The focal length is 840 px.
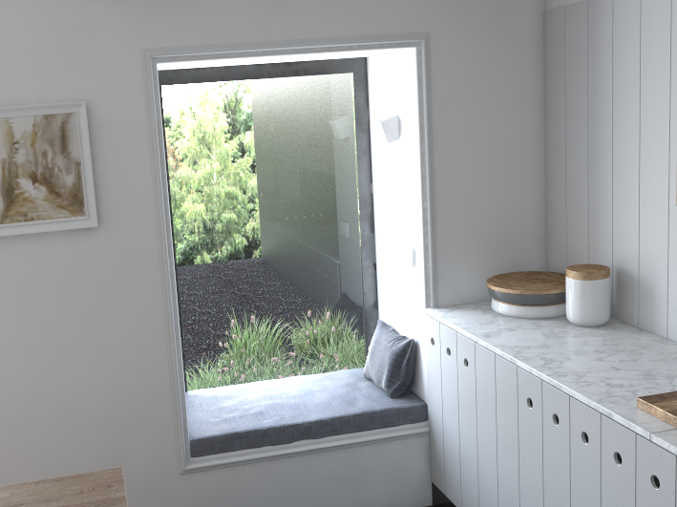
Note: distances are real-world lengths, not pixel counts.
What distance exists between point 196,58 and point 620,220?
5.55ft

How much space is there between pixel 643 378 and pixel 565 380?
23cm

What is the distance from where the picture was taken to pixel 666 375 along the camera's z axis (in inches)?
106

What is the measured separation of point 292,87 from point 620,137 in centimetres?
146

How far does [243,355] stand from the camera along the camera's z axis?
4.03 metres

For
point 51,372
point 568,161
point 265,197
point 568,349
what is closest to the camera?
point 568,349

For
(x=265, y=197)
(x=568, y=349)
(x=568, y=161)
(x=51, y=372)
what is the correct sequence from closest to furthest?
(x=568, y=349) → (x=51, y=372) → (x=568, y=161) → (x=265, y=197)

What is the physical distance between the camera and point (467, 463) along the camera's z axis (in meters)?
3.36

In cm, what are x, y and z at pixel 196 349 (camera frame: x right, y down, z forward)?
(-67, 46, 395)

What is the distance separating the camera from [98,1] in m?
3.01

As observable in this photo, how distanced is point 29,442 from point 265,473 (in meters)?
0.97

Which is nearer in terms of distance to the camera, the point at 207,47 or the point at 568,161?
the point at 207,47

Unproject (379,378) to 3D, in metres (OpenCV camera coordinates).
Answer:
(0.18, 0.56, 3.85)

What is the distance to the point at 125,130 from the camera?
10.2 ft

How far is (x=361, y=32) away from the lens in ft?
10.9

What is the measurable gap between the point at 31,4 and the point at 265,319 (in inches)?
70.9

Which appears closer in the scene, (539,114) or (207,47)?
(207,47)

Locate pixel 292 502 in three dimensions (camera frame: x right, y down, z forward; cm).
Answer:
(-19, 105, 357)

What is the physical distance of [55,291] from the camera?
3.13 metres

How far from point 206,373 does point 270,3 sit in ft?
5.76

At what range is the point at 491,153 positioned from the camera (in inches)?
141

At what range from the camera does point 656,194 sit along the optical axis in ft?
9.93
